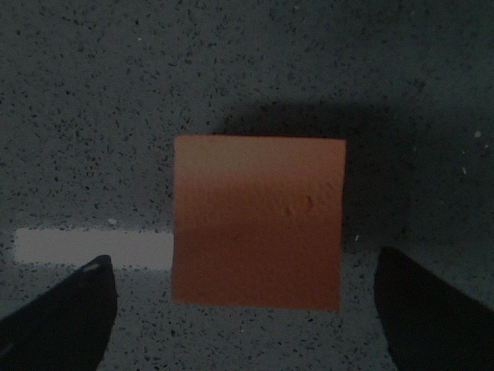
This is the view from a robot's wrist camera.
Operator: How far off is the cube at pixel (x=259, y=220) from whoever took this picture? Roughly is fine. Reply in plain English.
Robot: From the lens, the cube at pixel (x=259, y=220) is about 5 in away.
